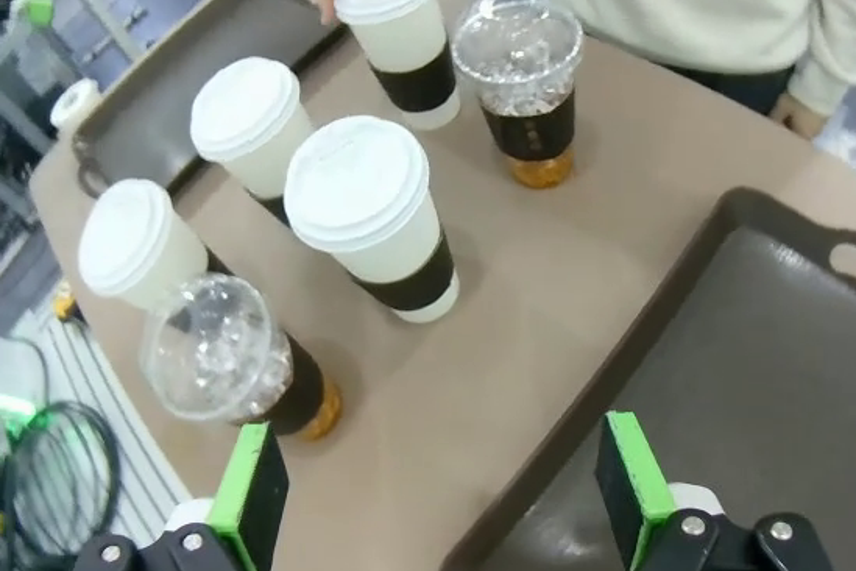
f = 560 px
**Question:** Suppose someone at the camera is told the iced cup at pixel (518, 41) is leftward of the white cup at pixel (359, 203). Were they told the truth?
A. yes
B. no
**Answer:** B

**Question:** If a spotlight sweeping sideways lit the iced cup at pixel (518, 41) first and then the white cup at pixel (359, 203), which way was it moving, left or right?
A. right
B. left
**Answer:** B

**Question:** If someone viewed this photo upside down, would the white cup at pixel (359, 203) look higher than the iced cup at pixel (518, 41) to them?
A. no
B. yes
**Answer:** B

